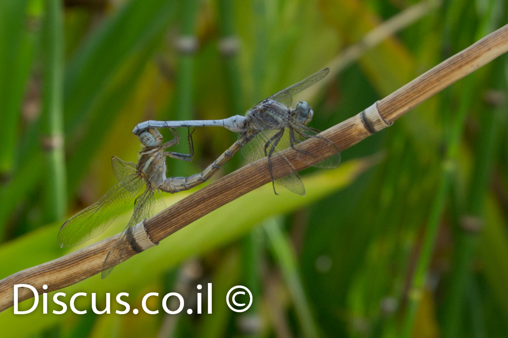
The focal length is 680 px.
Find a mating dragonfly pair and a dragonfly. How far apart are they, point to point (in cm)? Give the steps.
Mating dragonfly pair: at (152, 163), depth ≈ 15.3 cm
Dragonfly: at (267, 133), depth ≈ 15.6 cm
Offset across the image ≈ 2.7 cm
Depth offset = 15.6 - 15.3 = 0.3 cm
Distance = sqrt(offset across the image^2 + depth offset^2) = sqrt(2.7^2 + 0.3^2) = 2.7 cm
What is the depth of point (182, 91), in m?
0.229
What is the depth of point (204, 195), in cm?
13.4
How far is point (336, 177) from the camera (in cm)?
20.7
